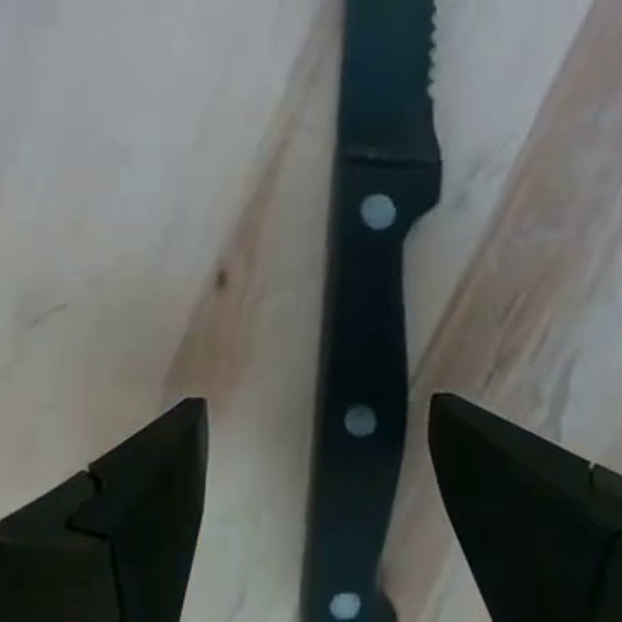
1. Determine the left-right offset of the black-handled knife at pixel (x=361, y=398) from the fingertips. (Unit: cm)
right by 1.1cm
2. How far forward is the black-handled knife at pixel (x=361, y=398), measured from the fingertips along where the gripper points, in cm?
1.0cm
